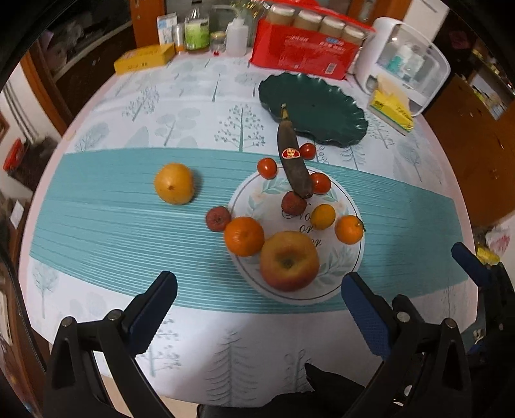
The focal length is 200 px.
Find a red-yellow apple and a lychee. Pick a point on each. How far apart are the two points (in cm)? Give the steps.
Red-yellow apple: at (288, 260), depth: about 19.5 cm
Lychee: at (292, 203), depth: about 24.7 cm
Difference in the image plane: about 6.3 cm
Depth difference = 24.7 - 19.5 = 5.2 cm
Straight-line distance = sqrt(difference in the image plane^2 + depth difference^2) = sqrt(6.3^2 + 5.2^2) = 8.2 cm
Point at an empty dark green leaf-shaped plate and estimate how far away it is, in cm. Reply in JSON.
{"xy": [313, 109], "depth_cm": 35.6}
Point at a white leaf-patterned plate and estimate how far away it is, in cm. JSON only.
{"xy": [338, 273], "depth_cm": 24.6}
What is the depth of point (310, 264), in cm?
19.2
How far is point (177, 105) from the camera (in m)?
0.327
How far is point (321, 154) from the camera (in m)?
0.318
